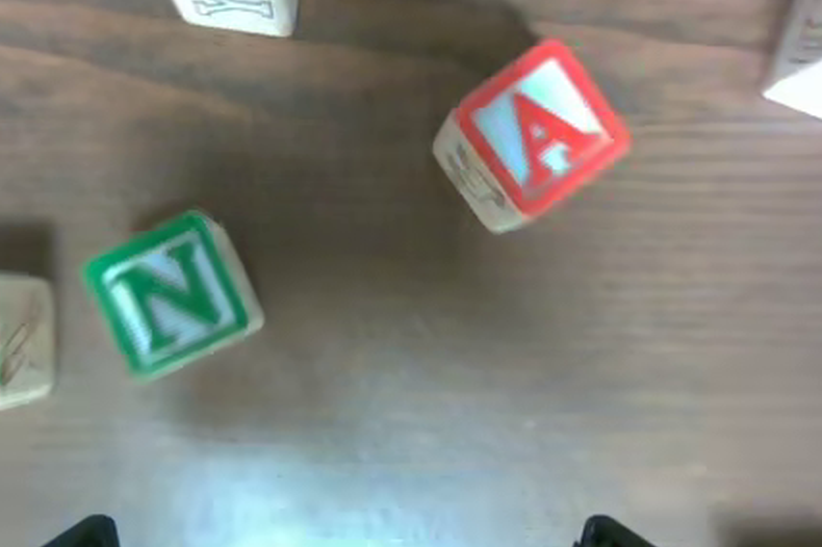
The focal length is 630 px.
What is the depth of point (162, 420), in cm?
16.9
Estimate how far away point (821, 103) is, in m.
0.162
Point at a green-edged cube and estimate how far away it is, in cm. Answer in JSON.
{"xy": [168, 284], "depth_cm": 13.7}
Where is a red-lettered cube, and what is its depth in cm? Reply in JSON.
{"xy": [532, 137], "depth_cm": 13.7}
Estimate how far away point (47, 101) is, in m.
0.167
